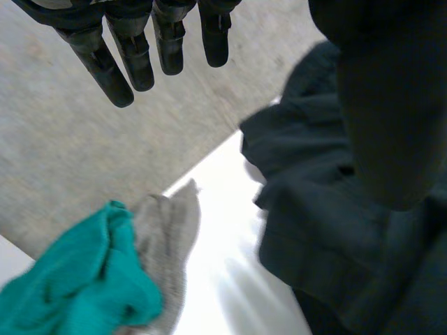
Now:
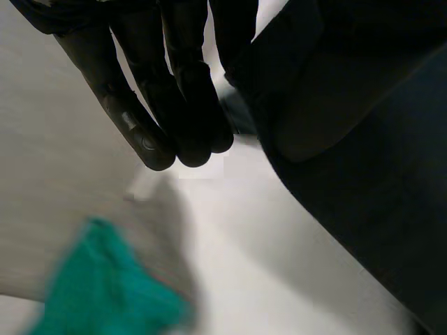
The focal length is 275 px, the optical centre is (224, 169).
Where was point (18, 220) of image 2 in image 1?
[52, 182]
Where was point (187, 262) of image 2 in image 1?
[181, 267]
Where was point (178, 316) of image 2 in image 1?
[151, 314]
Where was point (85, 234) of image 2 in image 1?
[100, 210]
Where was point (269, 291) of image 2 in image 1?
[251, 319]
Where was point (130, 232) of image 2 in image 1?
[140, 220]
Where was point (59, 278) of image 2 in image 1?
[62, 240]
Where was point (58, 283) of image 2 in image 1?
[58, 243]
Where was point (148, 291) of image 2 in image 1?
[133, 277]
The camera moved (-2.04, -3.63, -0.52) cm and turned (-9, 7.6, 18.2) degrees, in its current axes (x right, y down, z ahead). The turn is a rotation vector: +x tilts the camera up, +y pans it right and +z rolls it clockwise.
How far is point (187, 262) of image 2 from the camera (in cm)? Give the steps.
Same point in image 1: (181, 267)
Lens distortion: small
Without the rotation = (181, 267) rotated by (9, -7.6, -18.2) degrees = (172, 237)
Disparity in y = 237 - 262 = -25 px
Pixels from centre = 237 - 169 = 68 px
Depth = (focal length · move down - pixels from centre · move ahead) / disparity = (275 · (-3.63) - 68 · (-0.52)) / (-25) = (-998.25 - (-35.36)) / (-25) = -962.89 / (-25) = 38.5 cm
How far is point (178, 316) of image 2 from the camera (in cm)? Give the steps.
Same point in image 1: (151, 314)
Lens distortion: small
Without the rotation = (151, 314) rotated by (9, -7.6, -18.2) degrees = (159, 287)
Disparity in y = 287 - 316 = -29 px
Pixels from centre = 287 - 169 = 118 px
Depth = (focal length · move down - pixels from centre · move ahead) / disparity = (275 · (-3.63) - 118 · (-0.52)) / (-29) = (-998.25 - (-61.36)) / (-29) = -936.89 / (-29) = 32.3 cm
